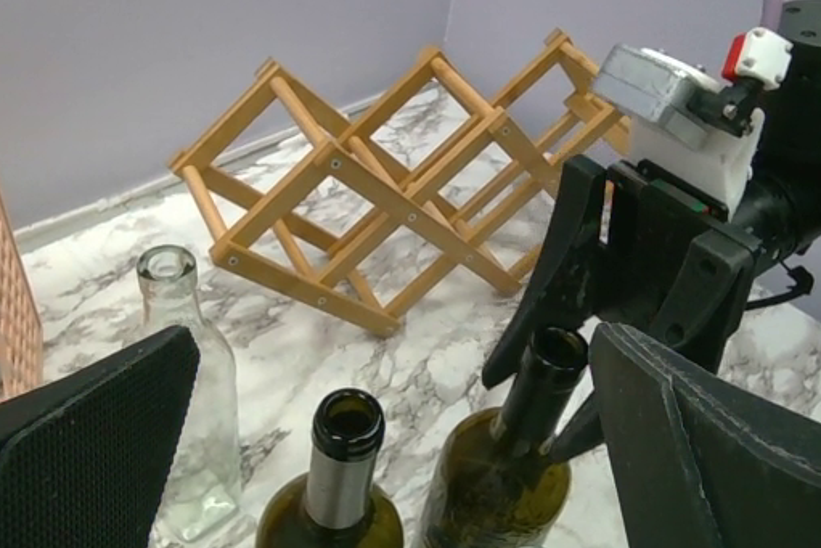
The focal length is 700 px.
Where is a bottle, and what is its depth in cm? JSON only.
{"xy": [331, 532], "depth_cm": 31.3}
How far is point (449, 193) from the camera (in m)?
0.869
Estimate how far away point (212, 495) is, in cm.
50.4
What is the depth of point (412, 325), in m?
0.700
